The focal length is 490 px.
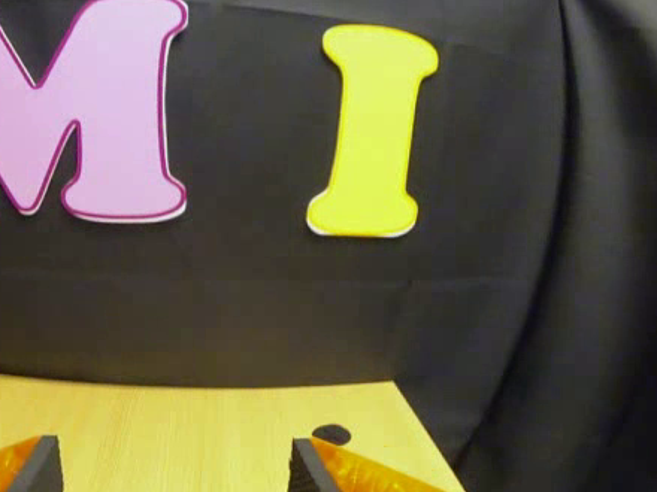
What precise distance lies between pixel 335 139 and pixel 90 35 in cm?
33.1

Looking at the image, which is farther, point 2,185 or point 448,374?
point 448,374

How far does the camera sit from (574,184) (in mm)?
734

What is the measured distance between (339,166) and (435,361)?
0.41 meters

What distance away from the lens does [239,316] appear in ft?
2.10

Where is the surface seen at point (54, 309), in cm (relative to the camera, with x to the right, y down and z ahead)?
(-36.0, 10.1, 55.7)

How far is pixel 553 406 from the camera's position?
76.6 centimetres

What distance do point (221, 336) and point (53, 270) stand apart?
0.25 meters

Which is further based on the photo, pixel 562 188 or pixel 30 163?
pixel 562 188

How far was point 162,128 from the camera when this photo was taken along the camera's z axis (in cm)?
51.3

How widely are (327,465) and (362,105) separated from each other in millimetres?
539

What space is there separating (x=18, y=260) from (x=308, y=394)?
1.599 ft

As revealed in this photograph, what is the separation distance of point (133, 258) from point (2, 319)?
229mm

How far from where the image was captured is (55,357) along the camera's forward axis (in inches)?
23.49

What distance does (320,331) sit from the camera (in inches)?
27.14

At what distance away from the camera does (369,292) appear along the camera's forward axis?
0.69m

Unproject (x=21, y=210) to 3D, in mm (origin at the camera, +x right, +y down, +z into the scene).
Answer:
(-365, -48, 487)

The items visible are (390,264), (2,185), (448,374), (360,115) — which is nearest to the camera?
(2,185)

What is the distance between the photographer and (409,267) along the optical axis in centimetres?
69.6

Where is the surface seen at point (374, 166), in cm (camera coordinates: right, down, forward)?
(6.3, -11.6, 62.2)

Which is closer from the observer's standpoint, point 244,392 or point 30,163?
point 30,163

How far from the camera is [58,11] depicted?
426 millimetres

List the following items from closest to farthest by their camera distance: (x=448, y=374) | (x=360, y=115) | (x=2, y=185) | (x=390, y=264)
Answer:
(x=2, y=185) < (x=360, y=115) < (x=390, y=264) < (x=448, y=374)
